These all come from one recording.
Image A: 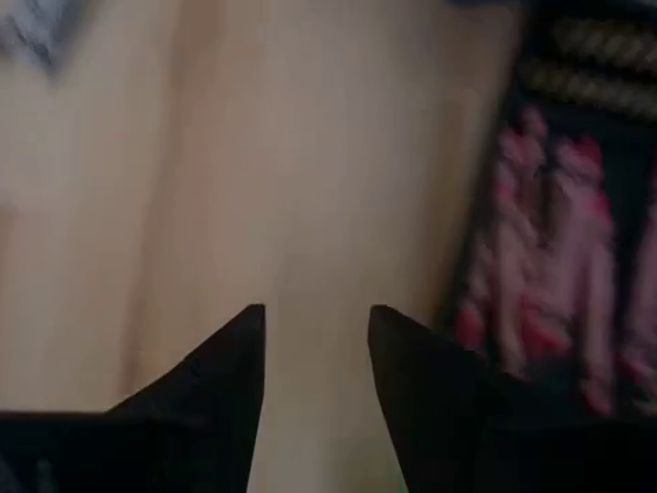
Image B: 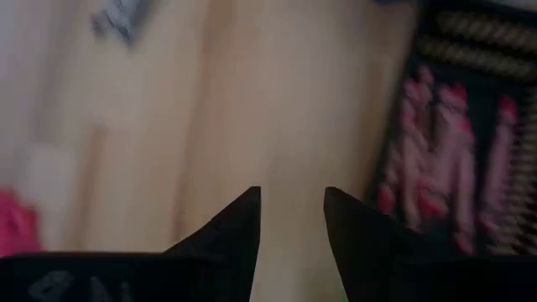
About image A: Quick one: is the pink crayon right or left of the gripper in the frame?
right

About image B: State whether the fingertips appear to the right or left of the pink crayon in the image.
left

